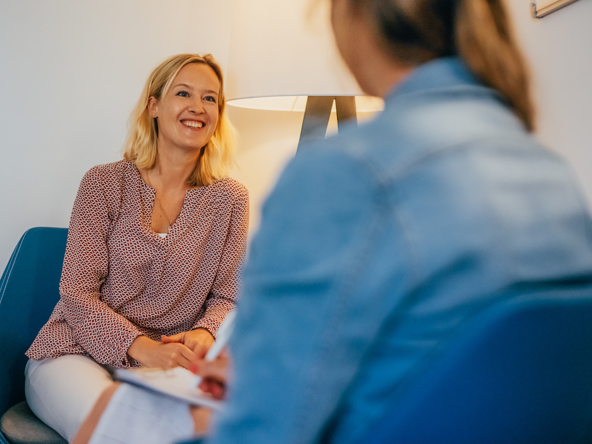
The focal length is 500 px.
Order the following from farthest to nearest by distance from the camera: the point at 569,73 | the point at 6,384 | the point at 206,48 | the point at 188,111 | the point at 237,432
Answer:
the point at 206,48, the point at 188,111, the point at 6,384, the point at 569,73, the point at 237,432

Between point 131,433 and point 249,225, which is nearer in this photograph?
point 131,433

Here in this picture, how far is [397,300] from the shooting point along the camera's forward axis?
16.2 inches

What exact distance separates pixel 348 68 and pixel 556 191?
263mm

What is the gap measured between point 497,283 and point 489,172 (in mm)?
94

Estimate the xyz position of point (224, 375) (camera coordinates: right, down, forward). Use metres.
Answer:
(-0.10, 0.21, 0.69)

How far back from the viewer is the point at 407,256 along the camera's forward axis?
40cm

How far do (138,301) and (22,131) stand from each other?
33.2 inches

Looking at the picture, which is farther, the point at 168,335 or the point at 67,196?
the point at 67,196

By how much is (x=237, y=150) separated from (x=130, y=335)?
0.92 metres

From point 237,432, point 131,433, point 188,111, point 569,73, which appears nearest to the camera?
point 237,432

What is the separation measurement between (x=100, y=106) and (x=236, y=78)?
70cm

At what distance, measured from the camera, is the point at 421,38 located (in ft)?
1.72

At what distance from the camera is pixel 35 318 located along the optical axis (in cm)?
157

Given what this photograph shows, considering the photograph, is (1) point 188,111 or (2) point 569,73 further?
(1) point 188,111

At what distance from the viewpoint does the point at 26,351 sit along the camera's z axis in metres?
1.50

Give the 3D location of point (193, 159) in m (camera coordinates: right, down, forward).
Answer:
(-0.34, -0.21, 1.69)

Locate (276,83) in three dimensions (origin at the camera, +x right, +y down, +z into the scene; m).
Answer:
(-0.05, -0.37, 1.36)

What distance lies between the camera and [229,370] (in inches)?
23.5

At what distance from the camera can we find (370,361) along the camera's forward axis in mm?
455

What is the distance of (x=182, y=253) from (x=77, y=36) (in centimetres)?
95

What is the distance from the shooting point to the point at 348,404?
46 centimetres

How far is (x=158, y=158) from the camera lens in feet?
5.49
